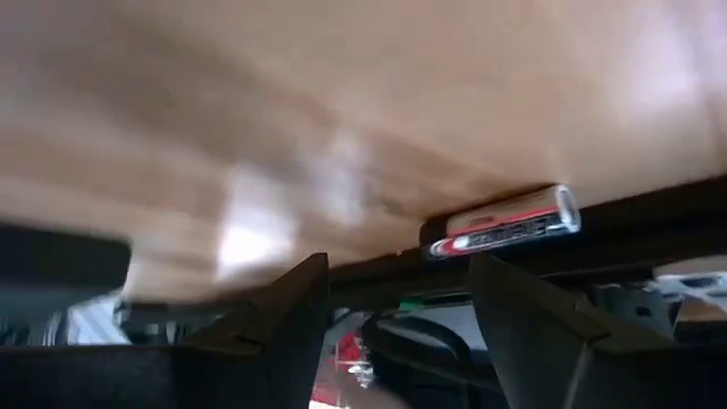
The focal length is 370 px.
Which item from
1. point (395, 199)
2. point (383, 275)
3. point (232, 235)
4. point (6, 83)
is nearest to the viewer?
point (6, 83)

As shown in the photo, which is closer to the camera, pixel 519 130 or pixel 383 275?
pixel 519 130

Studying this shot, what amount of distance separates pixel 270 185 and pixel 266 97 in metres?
0.039

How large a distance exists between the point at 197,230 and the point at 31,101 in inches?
2.99

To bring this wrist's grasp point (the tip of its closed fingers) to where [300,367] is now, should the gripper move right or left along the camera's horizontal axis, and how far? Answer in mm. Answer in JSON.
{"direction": "left", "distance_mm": 25}

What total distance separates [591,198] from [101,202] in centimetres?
15.0

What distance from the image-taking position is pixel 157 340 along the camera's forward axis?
1.160ft

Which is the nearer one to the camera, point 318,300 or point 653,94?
point 653,94

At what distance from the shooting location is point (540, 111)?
72 millimetres

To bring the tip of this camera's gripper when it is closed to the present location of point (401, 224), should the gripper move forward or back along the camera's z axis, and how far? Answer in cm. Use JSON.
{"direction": "forward", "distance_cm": 2.6}

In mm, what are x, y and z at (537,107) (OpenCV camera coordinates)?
(32, -19, 70)

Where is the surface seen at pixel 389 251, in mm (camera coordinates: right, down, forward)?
(8, 22, 173)

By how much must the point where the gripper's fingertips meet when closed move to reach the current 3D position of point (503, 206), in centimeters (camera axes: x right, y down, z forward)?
(3.0, -1.8, 0.4)

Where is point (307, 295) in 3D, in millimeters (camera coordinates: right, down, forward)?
(-13, 19, 78)

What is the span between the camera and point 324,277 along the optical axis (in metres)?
0.091

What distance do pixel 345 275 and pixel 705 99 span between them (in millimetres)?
162

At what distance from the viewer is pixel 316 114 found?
0.071m

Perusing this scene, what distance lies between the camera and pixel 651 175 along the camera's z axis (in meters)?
0.100

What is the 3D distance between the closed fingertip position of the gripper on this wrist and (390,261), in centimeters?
7.1

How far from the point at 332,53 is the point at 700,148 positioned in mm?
89

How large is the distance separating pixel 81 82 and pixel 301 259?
0.133m

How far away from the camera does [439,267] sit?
6.36 inches

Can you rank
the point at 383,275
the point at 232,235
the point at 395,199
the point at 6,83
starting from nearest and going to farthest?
the point at 6,83 < the point at 395,199 < the point at 232,235 < the point at 383,275

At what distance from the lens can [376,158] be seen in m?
0.087

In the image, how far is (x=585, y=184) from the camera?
105 mm

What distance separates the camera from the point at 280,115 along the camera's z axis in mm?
70
